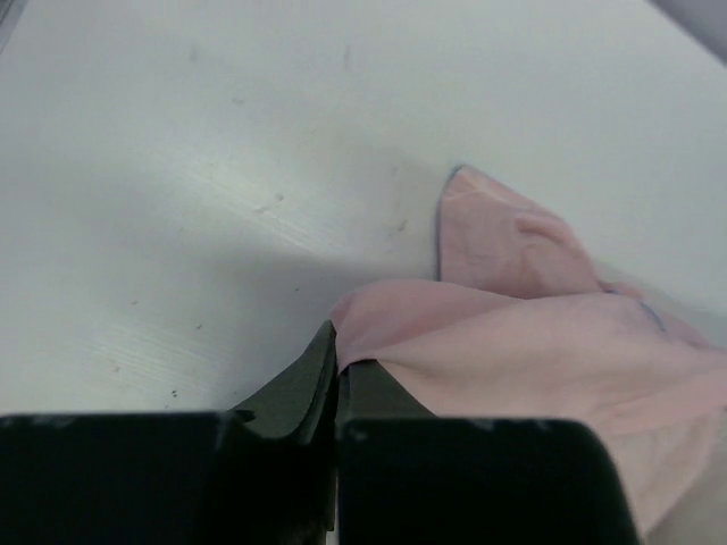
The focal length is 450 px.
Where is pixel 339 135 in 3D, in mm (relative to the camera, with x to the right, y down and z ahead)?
(-16, -106, 332)

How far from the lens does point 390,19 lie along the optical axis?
13.14 inches

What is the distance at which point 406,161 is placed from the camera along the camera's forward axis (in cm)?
34.7

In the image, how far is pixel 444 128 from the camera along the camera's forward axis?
1.155ft

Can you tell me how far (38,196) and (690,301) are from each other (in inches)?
21.66

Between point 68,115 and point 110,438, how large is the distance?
33.0 centimetres

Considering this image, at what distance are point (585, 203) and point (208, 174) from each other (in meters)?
0.312

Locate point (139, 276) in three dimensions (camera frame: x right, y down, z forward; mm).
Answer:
(-153, -1, 307)

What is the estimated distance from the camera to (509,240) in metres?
0.362

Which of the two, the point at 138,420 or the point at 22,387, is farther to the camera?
the point at 22,387

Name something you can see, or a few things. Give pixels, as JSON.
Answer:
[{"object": "pink fabric", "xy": [545, 341]}]

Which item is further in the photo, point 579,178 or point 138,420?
point 579,178

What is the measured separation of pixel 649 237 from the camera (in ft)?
1.332

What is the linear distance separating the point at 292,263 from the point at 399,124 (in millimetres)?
135

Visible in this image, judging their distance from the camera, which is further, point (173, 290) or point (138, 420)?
point (173, 290)

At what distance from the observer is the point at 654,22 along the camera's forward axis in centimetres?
39.1

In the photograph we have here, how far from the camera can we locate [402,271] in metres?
0.353

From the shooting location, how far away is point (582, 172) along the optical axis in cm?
38.4
